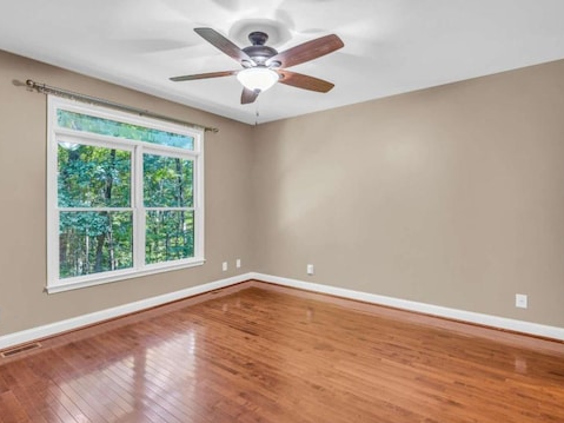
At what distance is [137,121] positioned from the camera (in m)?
3.80

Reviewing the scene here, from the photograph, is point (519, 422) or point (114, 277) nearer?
point (519, 422)

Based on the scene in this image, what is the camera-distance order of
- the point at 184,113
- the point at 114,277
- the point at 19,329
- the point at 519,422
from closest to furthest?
the point at 519,422, the point at 19,329, the point at 114,277, the point at 184,113

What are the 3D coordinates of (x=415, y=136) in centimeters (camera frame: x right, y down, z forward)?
(156, -89, 402)

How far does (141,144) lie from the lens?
387 centimetres

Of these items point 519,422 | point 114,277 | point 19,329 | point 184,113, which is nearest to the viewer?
point 519,422

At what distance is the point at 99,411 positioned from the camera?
202 cm

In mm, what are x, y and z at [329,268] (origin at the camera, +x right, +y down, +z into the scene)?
(647, 793, 4750)

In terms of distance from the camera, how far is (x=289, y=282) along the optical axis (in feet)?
16.9

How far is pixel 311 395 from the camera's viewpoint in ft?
7.51

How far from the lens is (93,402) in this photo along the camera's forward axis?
2110mm

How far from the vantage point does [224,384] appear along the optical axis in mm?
2379

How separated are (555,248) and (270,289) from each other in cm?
334

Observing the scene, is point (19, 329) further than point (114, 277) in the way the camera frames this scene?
No

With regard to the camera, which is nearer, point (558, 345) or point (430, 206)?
point (558, 345)

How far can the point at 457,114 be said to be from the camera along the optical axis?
373cm

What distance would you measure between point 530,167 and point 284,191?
2.99 meters

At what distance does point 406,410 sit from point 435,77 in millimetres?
3128

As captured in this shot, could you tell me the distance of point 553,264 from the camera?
328 cm

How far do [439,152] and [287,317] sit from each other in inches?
99.9

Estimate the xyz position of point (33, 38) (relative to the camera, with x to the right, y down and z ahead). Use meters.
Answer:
(-2.02, -1.41, 2.52)

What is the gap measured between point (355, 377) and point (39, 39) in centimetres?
365

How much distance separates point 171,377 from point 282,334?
122cm
